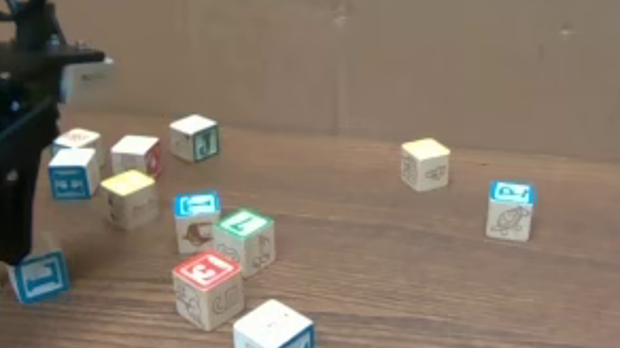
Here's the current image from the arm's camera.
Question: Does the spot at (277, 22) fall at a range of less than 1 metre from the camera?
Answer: Yes

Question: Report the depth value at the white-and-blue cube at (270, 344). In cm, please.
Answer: About 34.6 centimetres

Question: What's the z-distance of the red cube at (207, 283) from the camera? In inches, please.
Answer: About 15.5 inches

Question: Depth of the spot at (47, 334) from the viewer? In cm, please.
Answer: About 40.3 centimetres

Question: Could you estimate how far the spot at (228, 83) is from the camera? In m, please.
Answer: About 0.675 metres

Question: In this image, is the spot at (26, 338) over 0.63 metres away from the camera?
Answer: No

